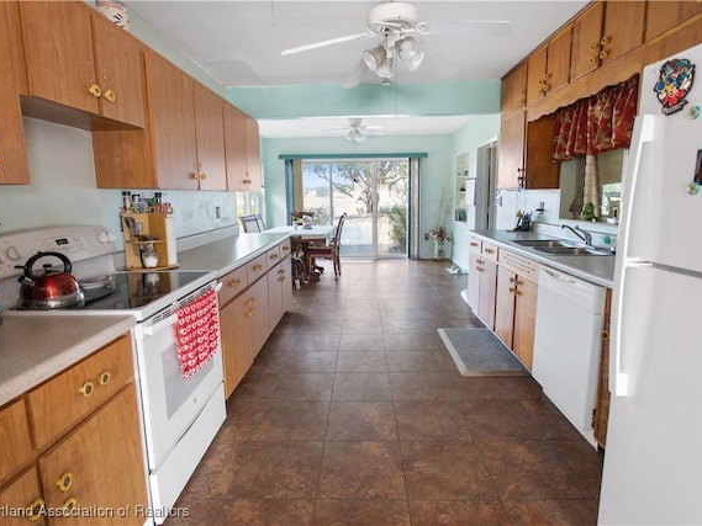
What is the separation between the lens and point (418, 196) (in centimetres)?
751

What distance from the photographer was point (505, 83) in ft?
13.1

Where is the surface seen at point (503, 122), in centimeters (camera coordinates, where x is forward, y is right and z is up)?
(402, 158, 145)

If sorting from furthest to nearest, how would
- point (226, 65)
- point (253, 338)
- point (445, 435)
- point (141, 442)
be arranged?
point (226, 65)
point (253, 338)
point (445, 435)
point (141, 442)

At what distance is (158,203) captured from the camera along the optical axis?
92.0 inches

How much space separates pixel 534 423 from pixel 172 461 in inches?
72.2

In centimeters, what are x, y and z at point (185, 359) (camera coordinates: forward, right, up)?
(169, -70, -41)

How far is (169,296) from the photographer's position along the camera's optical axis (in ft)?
5.23

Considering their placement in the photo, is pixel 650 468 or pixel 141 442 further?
pixel 141 442

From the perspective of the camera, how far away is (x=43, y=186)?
1815 millimetres

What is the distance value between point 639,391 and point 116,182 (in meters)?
2.49

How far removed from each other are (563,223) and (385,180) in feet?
15.8

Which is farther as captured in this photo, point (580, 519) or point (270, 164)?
point (270, 164)

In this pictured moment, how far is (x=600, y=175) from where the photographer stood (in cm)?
289

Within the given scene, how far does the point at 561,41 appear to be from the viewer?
2.82m

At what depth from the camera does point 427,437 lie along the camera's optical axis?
6.76 ft

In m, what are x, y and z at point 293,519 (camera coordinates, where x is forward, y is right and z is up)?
(1.57, -0.23, -1.02)

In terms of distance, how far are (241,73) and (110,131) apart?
199 cm

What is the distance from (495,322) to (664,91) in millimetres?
2386

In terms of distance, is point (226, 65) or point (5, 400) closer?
point (5, 400)

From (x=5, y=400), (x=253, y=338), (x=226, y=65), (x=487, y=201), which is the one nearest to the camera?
(x=5, y=400)

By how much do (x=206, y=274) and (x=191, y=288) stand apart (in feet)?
0.74

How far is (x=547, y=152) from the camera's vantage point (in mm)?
3412
